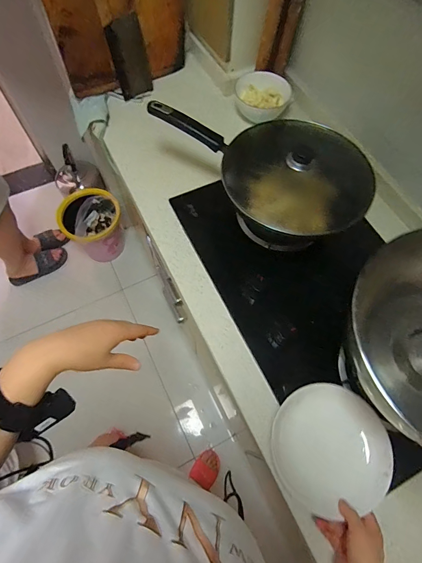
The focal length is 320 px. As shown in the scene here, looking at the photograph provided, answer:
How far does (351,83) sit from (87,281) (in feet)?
4.866

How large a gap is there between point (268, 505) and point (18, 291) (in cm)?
149.1

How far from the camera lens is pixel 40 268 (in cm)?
167.2

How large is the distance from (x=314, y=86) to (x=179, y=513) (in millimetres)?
1064

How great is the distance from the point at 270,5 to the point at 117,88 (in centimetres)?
46.7

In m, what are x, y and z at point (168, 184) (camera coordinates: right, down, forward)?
(-0.114, -0.261, 0.875)

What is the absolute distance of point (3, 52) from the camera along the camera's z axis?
146.7cm

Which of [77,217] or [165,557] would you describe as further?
[77,217]

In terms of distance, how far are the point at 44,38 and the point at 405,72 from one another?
5.137 ft

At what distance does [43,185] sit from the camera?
201.0cm

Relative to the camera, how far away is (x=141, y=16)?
0.881m

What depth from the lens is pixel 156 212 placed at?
2.605ft

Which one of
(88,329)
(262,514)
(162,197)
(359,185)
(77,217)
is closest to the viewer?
(88,329)

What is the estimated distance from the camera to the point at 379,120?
0.900 metres

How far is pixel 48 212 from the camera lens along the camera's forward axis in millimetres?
2097

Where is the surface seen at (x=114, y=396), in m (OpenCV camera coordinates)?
(-0.466, 0.556, 1.563)

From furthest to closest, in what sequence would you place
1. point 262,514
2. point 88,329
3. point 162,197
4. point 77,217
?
point 77,217 → point 262,514 → point 162,197 → point 88,329

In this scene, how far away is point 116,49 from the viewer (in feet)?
2.915

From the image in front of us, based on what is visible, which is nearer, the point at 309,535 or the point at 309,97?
the point at 309,535

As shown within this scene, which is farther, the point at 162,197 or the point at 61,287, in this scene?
the point at 61,287

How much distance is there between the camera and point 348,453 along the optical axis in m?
0.566

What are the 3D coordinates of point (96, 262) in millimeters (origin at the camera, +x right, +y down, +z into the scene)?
(-614, -102, 1746)

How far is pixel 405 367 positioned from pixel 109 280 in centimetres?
154.2
